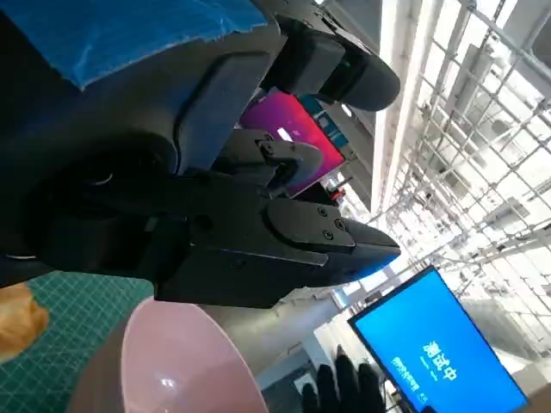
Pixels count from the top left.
Prompt: From the camera's point of view, is the bowl at (171, 361) or the spot at (17, 321) farther away? Return JSON.
Response: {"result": "bowl at (171, 361)"}

Prompt: Tell me the distance from the viewpoint to the bread at (17, 318). In cm, please. Return JSON.
Response: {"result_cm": 25.1}

Prompt: Where along the depth axis is the spot at (121, 379), counting from the camera (cm)? Return JSON.
Response: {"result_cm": 19.1}

